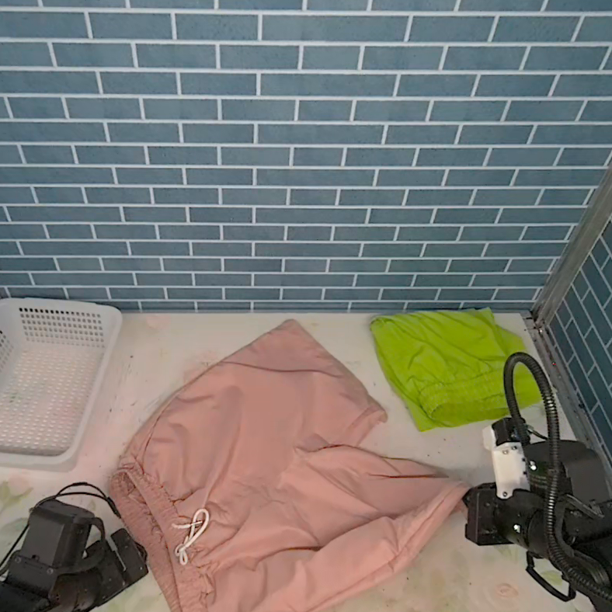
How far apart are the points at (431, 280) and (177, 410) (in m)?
0.61
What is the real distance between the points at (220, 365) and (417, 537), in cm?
52.3
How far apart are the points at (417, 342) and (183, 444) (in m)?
0.50
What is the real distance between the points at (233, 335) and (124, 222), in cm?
31.7
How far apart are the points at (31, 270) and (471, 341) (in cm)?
92.1
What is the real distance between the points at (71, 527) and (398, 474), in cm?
57.5
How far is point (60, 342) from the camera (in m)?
1.17
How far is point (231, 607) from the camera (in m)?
0.82
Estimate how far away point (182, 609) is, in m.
0.83
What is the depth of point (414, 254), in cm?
116.7
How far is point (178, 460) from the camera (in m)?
0.99
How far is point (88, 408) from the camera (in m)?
0.96
